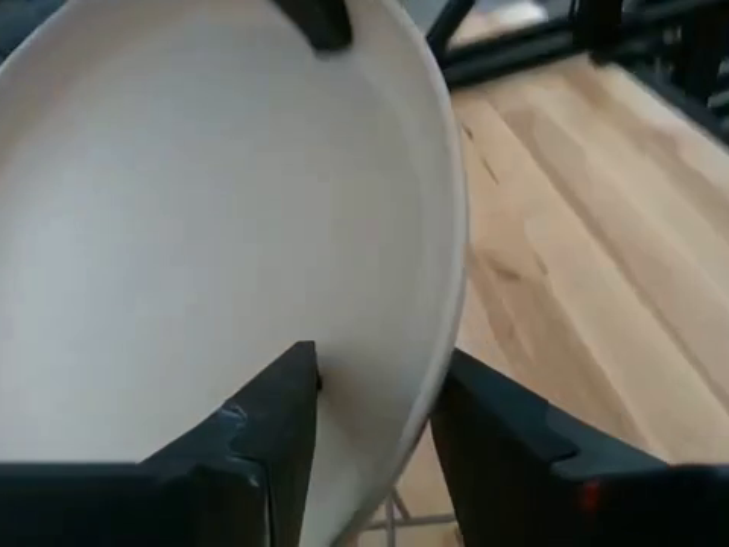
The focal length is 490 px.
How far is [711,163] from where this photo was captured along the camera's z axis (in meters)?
0.426

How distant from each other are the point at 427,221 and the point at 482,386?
0.130 feet

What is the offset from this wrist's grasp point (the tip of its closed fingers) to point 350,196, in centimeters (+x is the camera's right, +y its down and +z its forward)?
(-0.7, -4.0, 1.6)

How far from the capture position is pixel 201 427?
0.213 ft

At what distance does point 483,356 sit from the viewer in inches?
13.55

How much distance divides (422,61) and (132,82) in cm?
11.1

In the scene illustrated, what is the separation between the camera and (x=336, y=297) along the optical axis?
12.1 cm

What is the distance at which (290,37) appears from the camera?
0.142m

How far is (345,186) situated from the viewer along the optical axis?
0.417 ft

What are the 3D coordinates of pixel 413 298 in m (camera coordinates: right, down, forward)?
(0.010, 0.005, 0.105)

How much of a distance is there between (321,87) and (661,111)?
18.55 inches

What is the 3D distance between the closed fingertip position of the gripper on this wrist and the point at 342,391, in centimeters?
1.1

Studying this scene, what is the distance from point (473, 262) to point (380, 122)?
29.5cm

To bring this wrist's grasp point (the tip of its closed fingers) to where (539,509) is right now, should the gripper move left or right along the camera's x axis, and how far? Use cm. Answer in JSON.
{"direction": "right", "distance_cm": 2.0}

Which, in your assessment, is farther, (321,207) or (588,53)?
(588,53)

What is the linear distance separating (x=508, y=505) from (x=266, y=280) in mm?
85

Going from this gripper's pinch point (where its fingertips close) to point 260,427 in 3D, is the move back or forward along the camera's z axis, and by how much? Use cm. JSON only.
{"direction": "back", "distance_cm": 4.5}

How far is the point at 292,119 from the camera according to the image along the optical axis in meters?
0.140

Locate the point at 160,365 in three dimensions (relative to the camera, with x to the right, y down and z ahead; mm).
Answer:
(-62, 28, 145)

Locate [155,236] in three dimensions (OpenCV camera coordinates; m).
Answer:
(-0.068, -0.012, 0.156)

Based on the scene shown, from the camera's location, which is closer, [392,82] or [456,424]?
[456,424]

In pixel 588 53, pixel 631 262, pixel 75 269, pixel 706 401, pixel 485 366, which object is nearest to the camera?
pixel 485 366

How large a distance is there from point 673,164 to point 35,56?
46.4 cm

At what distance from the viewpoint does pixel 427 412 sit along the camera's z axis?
9.1cm

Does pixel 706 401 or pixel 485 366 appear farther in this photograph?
pixel 706 401

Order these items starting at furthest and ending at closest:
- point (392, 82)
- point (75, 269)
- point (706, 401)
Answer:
point (706, 401) → point (75, 269) → point (392, 82)

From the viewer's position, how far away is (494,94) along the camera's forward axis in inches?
22.40
